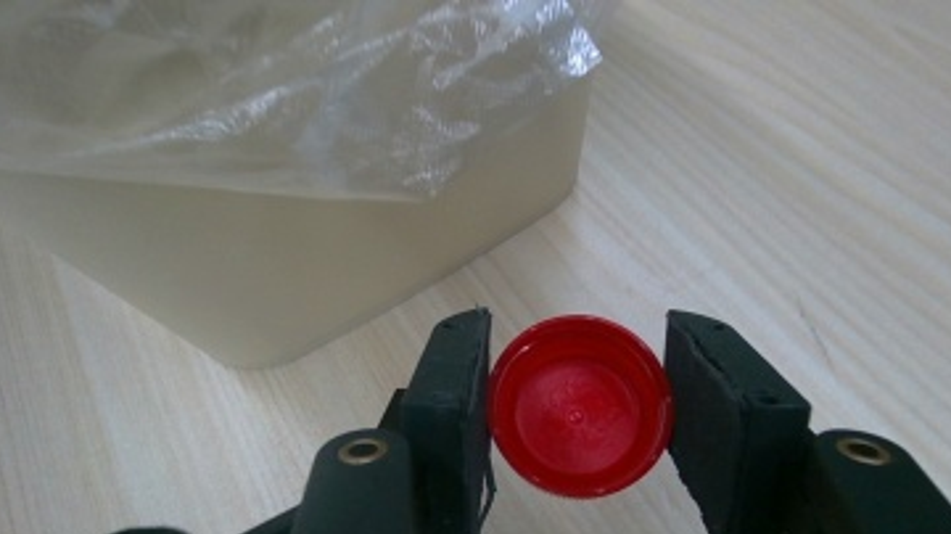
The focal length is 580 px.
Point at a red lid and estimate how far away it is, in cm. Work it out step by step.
Pixel: (579, 395)
Edges: (581, 315), (581, 495)
Apparent size = 495 - 315 = 180 px
Real size ≈ 2.8 cm
Depth = focal length · real size / apparent size = 580 · 2.8 / 180 = 9.0 cm
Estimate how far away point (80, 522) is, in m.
0.151
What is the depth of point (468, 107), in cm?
10.4
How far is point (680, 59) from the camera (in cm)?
23.1
